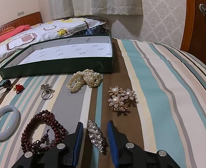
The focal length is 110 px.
How much deeper does point (x=95, y=34) sit in the image than the silver rhinestone clip seen at (x=97, y=137)? Report lengths in cm. Round it. -> Roughly 26 cm.
How much deeper does point (x=66, y=21) sit in the image than point (x=169, y=78)? Report lengths in cm. Round it. -> Roughly 76 cm.
How far off is point (x=20, y=120) from whoever took this picture? Report lengths in cm. Round it. -> About 12 cm.
How far does point (x=91, y=36) sit from point (x=169, y=78)? Report lengths in cm. Round it. -> Looks like 29 cm.
Can you tell how far point (x=91, y=36) is from the camera? Report lengths in cm. Round it. -> 37 cm.
Tell me how far into the scene point (x=90, y=133) sits, measured from the camera. Report lengths in cm. Round it. -> The depth is 11 cm.
Distance from the silver rhinestone clip seen at (x=97, y=137) to point (x=95, y=34)? Report lengths in cm. Round it. -> About 35 cm apart.
What depth does the camera see point (x=33, y=124) at? Report lengths in cm. Round it. -> 12 cm from the camera.
